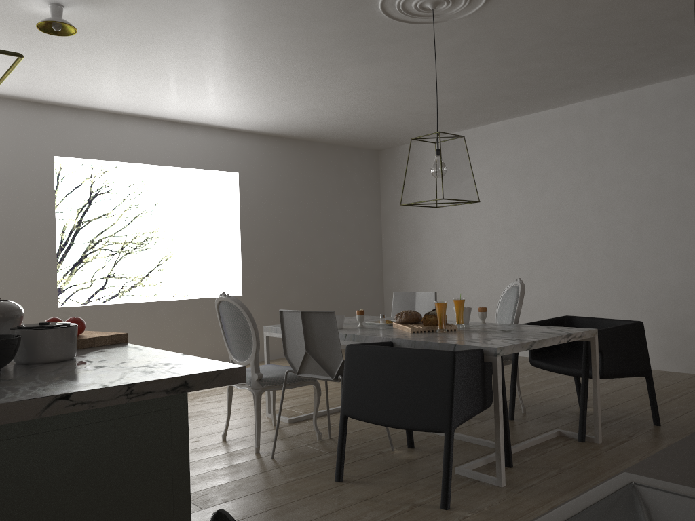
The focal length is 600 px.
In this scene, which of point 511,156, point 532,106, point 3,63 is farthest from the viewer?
point 511,156

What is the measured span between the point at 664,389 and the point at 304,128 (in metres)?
3.98

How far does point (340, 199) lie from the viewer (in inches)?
277

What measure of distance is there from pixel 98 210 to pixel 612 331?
453 centimetres

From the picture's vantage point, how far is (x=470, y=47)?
13.1 feet

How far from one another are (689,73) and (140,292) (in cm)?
515

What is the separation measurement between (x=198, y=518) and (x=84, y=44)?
2.92m

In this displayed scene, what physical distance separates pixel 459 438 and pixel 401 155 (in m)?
4.54

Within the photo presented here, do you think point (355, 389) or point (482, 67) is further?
point (482, 67)

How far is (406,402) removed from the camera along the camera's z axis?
248 cm

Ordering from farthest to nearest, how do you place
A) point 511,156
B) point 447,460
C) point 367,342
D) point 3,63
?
point 511,156
point 3,63
point 367,342
point 447,460

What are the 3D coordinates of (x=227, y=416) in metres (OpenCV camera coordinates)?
(-0.67, 0.86, 3.34)

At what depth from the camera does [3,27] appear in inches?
135

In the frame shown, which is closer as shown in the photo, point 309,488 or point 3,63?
point 309,488

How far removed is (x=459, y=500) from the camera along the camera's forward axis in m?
2.38

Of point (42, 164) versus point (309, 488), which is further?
point (42, 164)

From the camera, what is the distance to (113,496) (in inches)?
49.7

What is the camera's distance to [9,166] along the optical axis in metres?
4.78

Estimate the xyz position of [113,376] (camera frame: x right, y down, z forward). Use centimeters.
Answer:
(-50, 25, 128)

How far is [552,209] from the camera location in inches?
225

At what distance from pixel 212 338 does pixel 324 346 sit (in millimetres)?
3296

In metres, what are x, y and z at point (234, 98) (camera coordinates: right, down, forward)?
(-0.93, -1.34, 4.98)

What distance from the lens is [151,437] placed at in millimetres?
1319
